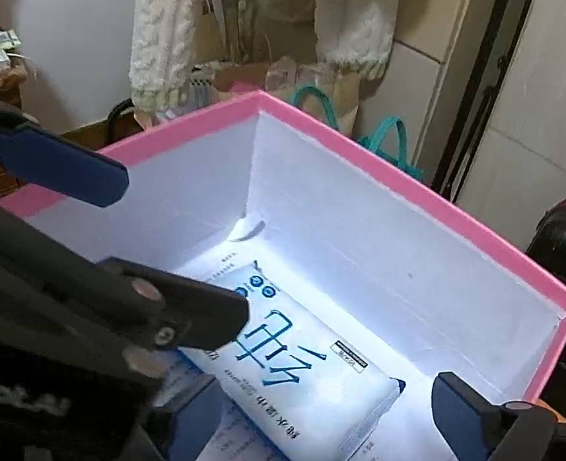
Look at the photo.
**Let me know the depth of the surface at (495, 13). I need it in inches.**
23.1 in

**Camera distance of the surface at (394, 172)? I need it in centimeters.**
23.9 cm

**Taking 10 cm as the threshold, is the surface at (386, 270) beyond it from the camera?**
yes

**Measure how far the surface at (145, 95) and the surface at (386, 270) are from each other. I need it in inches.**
29.2 in

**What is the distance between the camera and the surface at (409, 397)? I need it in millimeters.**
266 mm

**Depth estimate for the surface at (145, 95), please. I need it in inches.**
34.6 in

